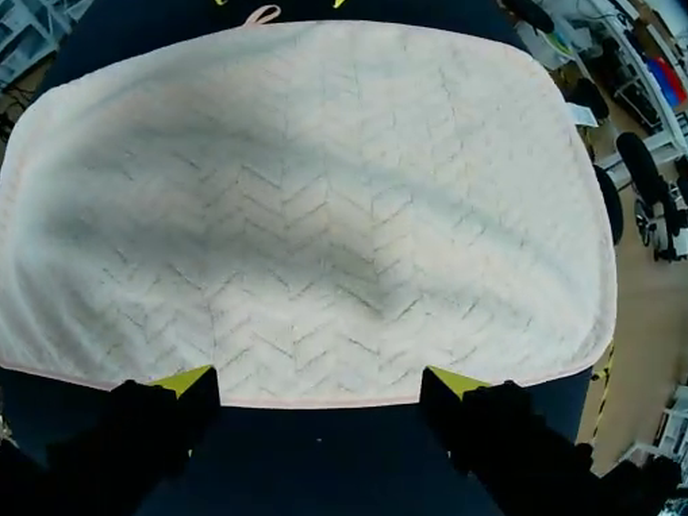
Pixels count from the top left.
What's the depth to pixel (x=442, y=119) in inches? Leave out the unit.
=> 8.0
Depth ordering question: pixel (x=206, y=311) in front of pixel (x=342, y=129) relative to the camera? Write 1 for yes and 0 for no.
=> 1
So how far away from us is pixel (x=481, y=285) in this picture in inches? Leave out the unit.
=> 7.0
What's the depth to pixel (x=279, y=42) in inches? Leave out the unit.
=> 7.7
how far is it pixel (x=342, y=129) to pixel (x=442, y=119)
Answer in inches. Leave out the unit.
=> 3.3
